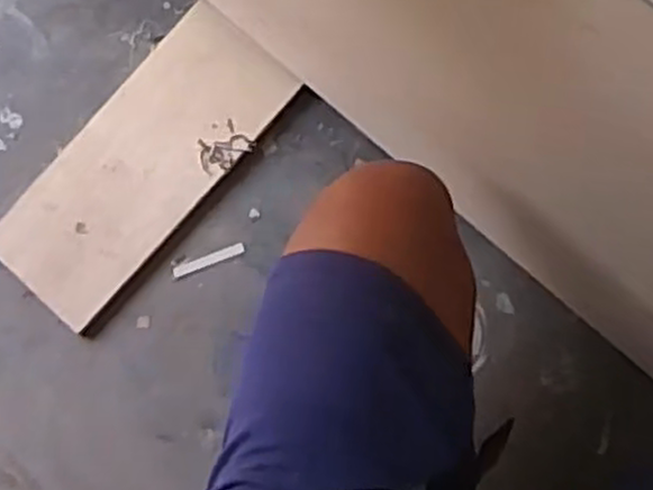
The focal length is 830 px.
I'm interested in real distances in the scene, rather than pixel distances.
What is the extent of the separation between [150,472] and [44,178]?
1.206 ft

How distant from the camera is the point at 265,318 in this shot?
2.210ft

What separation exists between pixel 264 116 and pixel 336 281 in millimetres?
356

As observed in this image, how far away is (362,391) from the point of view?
640 millimetres

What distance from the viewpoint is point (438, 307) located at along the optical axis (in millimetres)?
684

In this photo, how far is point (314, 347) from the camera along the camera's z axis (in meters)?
0.652

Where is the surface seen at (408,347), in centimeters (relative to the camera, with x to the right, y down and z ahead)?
(6.1, 7.9, 65.0)

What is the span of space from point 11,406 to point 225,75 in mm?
458

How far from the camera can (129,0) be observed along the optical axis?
100.1 cm

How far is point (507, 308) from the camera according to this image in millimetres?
964

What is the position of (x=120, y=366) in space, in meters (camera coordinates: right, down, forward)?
(-0.237, 0.141, 0.938)

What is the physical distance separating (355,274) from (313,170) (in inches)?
13.05

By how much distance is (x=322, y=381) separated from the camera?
64.3cm

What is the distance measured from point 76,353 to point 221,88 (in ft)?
1.153

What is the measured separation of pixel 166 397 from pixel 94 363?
0.093 meters

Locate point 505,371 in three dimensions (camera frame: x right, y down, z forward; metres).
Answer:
(0.190, 0.137, 0.934)

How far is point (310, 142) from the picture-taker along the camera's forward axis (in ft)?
3.209

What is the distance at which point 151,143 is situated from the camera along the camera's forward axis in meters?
0.959
